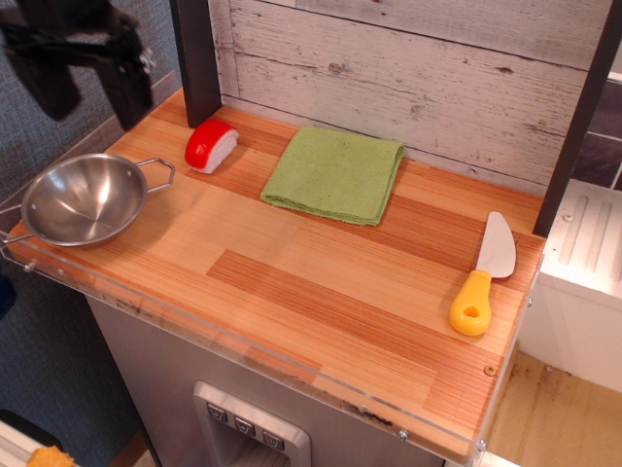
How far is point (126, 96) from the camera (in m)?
0.33
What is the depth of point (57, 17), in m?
0.31
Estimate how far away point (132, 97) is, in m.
0.35
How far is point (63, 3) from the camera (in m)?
0.31
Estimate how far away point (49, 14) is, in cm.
31.3
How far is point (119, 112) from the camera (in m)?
0.34
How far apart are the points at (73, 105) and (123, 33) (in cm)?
9.2
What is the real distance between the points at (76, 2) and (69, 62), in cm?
3.7
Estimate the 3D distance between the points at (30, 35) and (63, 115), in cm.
5.1
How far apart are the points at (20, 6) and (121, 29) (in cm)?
6.0
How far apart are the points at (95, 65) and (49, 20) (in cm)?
3.2
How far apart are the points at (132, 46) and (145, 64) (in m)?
0.01
